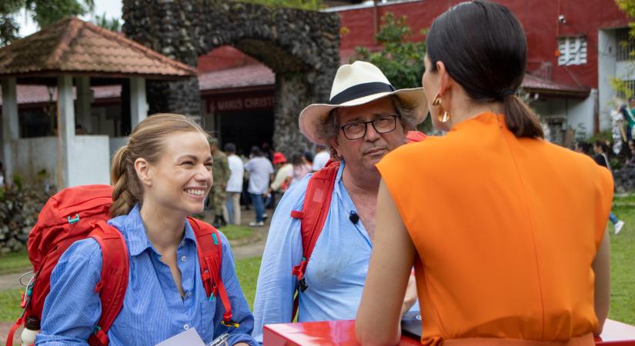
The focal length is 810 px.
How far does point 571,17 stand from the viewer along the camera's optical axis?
25312mm

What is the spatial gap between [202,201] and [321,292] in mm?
581

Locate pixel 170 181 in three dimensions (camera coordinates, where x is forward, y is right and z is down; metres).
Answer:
(2.89, -0.52, 0.03)

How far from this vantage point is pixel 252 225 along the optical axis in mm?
17156

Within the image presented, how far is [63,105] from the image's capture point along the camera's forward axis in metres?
15.5

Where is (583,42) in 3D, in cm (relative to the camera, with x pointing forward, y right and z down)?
(2530, 825, -406)

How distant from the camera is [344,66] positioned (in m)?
3.53

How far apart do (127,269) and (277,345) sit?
82 cm

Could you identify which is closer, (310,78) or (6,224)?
(6,224)

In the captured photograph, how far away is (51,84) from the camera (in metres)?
17.5

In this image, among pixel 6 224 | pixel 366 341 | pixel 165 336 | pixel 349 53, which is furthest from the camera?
pixel 349 53

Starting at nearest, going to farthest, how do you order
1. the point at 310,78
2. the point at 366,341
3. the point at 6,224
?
the point at 366,341
the point at 6,224
the point at 310,78

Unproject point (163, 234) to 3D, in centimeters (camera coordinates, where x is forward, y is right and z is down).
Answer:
(293, -55, 22)

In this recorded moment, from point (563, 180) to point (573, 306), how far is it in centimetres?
29

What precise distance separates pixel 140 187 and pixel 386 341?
55.1 inches

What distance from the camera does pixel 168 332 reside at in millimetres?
2756

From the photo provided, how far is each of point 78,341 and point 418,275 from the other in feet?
4.18

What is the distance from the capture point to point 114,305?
2680 millimetres

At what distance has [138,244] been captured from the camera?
9.18 feet

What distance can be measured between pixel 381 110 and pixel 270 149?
2386 centimetres

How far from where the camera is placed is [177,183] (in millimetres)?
2889

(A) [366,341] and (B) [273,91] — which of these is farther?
(B) [273,91]
